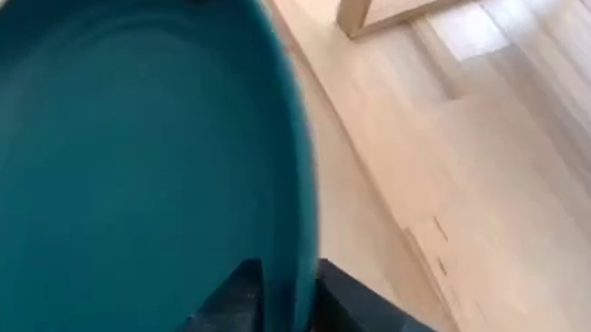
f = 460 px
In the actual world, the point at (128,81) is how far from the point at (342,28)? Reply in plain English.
20.6 cm or so.
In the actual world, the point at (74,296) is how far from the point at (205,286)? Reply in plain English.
5.4 cm or so.
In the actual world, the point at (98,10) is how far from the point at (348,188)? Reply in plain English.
16.0 cm or so.
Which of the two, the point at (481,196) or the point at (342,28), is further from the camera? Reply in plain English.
The point at (342,28) is deeper.
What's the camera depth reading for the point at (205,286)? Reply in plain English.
I'd say 12.3 cm.
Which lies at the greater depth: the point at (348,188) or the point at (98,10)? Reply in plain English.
The point at (348,188), I'd say.
